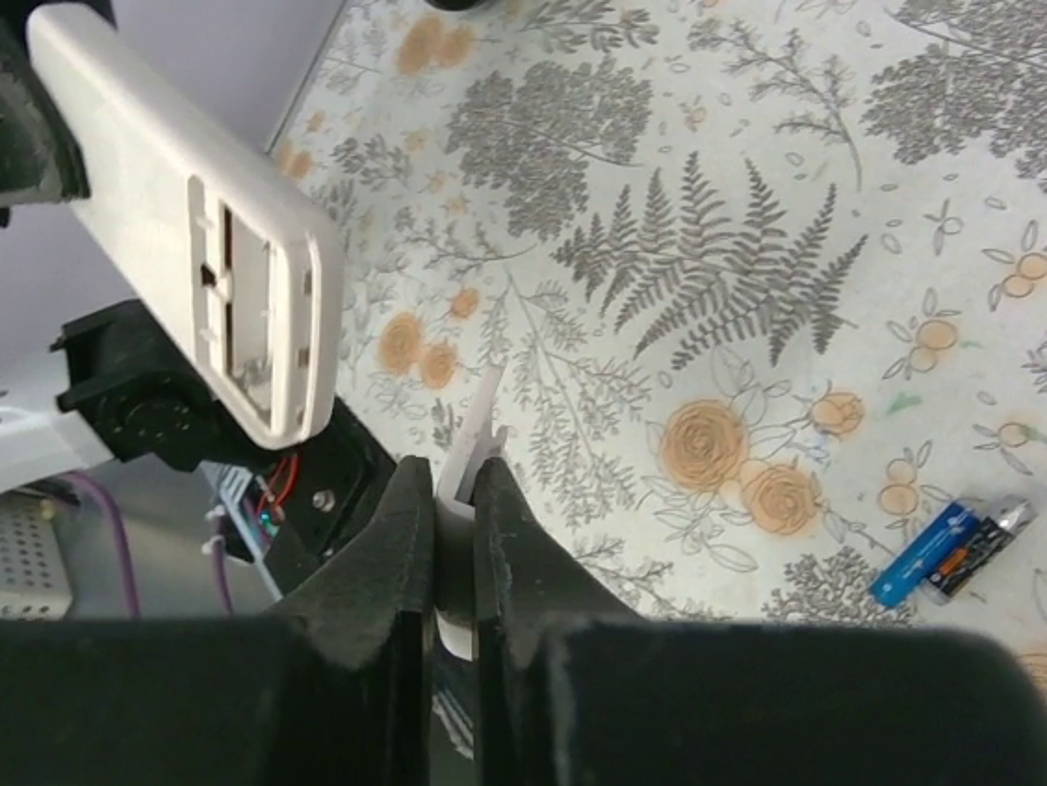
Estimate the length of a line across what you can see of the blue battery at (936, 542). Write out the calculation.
Physical size ≈ 4.3 cm
Opposite edges: (878, 602), (969, 510)
Size in the image = √((969 - 878)² + (602 - 510)²) = 129 px
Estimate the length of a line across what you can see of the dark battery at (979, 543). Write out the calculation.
Physical size ≈ 4.0 cm
Opposite edges: (934, 590), (1023, 500)
Size in the image = √((1023 - 934)² + (590 - 500)²) = 127 px
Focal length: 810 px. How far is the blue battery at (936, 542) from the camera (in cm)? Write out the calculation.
Distance from the camera = focal length × physical size / size in the image = 810 × 4.3 / 129 = 27.0 cm
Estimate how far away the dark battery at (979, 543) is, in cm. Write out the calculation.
Distance from the camera = focal length × physical size / size in the image = 810 × 4.0 / 127 = 25.5 cm
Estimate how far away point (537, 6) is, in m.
0.483
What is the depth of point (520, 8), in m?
0.492
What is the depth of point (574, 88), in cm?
44.5
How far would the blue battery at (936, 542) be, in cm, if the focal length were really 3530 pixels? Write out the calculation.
Distance from the camera = focal length × physical size / size in the image = 3530 × 4.3 / 129 = 117.7 cm
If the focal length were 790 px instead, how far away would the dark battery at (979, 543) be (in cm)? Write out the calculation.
Distance from the camera = focal length × physical size / size in the image = 790 × 4.0 / 127 = 24.9 cm
